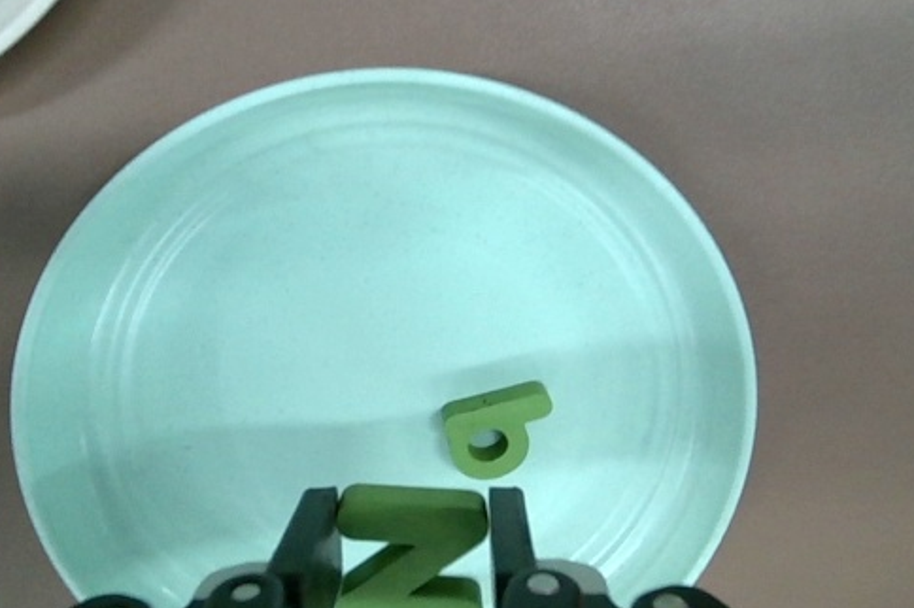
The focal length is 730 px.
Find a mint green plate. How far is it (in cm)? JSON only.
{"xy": [357, 250], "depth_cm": 20.5}
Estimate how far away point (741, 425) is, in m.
0.205
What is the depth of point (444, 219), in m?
0.204
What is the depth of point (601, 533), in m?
0.231
